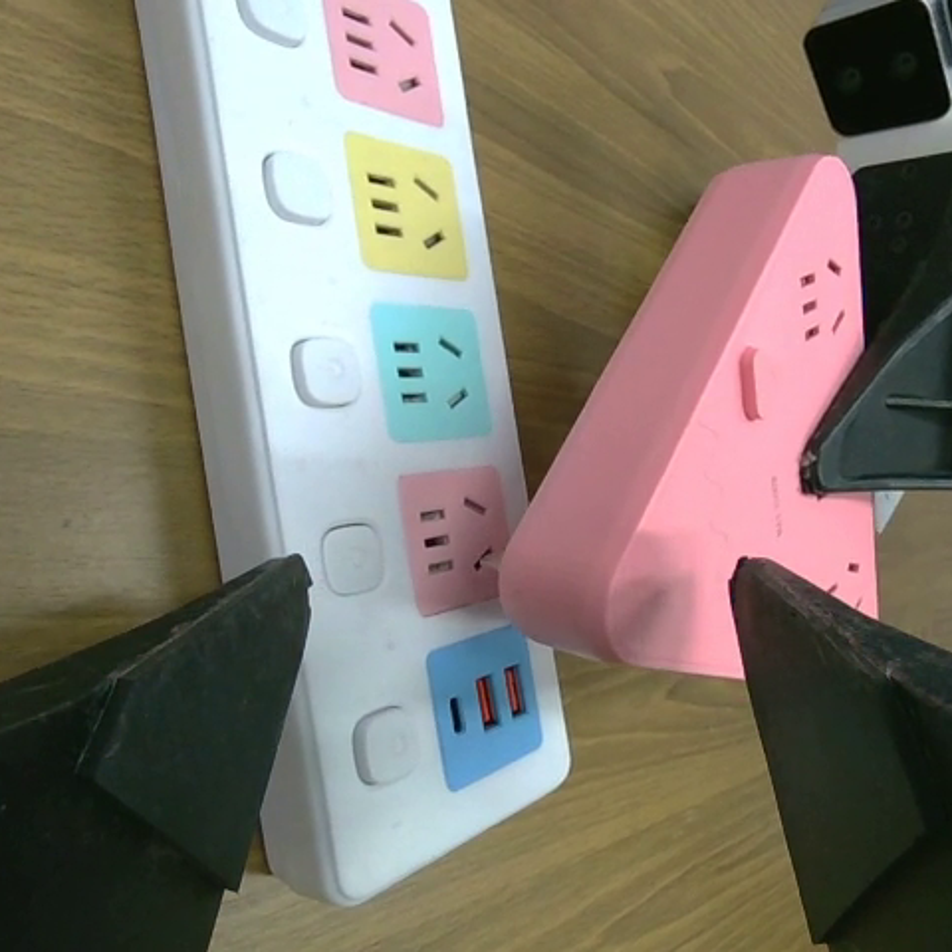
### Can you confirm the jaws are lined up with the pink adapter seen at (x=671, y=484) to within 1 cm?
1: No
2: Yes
1: No

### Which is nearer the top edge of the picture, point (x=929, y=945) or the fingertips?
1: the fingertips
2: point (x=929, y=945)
1: the fingertips

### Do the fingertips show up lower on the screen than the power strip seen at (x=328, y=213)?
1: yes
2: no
1: yes

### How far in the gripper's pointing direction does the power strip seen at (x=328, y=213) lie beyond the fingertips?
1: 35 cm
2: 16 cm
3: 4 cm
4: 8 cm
4: 8 cm

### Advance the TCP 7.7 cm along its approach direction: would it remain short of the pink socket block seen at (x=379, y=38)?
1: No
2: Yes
2: Yes

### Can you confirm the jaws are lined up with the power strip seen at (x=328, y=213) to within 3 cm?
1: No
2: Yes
1: No

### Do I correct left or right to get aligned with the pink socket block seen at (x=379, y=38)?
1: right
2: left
2: left

